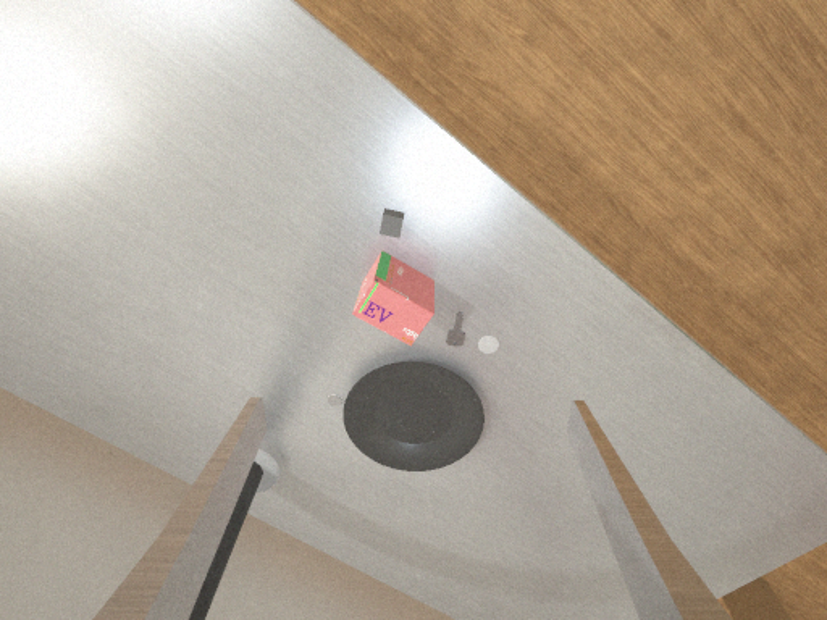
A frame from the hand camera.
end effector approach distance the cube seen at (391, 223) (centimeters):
35.7
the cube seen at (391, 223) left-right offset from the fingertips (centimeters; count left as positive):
2.7
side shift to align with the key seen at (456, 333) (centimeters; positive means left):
-4.4
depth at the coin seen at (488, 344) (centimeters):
55.6
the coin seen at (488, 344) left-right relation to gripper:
right
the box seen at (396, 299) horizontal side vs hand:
left
